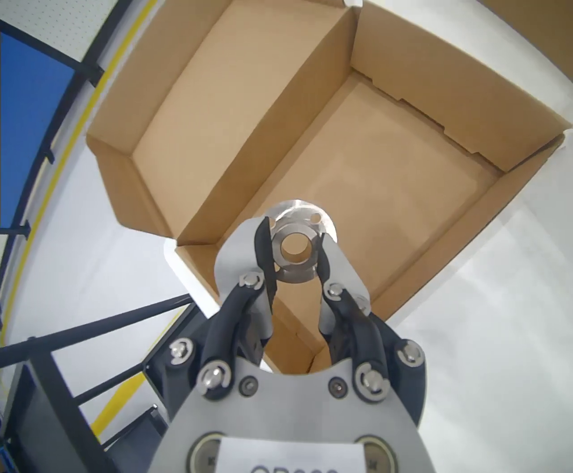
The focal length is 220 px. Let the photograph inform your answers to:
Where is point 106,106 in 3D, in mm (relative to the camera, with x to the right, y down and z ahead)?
(-233, -175, 267)

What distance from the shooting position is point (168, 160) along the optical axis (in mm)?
269

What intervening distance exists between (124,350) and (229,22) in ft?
4.879

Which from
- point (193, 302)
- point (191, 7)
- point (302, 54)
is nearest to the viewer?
point (302, 54)

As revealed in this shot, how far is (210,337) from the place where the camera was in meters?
0.073

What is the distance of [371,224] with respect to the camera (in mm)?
237

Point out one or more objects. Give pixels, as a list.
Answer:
- round metal flange [298,233]

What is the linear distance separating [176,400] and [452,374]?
0.914 feet

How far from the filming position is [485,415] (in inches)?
7.98

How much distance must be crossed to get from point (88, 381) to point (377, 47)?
6.769 ft

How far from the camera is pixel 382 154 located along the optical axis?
23.3 centimetres

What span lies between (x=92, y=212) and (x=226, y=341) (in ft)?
5.201

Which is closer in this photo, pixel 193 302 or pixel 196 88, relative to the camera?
pixel 196 88

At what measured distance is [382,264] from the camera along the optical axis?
23.3cm

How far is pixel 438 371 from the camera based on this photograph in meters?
0.218

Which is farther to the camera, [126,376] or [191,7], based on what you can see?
[126,376]

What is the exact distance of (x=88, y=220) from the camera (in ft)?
4.003

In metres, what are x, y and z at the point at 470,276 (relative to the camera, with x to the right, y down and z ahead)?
(0.191, 0.038, 0.208)
